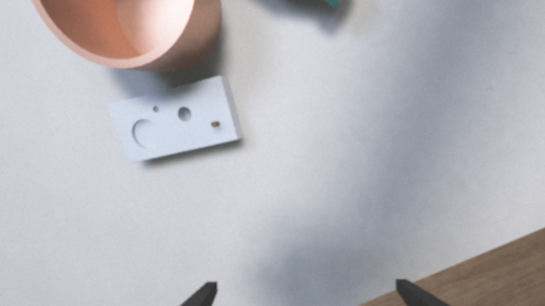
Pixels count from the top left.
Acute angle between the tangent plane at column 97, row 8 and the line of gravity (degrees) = 7
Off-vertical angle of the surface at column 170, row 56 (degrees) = 3
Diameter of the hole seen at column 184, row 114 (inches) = 0.5
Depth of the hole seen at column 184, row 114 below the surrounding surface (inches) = 0.5
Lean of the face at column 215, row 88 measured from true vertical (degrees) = 90
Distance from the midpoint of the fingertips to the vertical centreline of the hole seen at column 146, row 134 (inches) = 5.8
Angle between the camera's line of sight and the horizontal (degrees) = 78
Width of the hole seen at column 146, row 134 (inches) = 1.0
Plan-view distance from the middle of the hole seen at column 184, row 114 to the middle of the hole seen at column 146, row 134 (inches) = 1.5
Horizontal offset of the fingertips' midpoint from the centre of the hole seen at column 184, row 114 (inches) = 4.9
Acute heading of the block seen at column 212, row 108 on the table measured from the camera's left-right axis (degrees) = 13
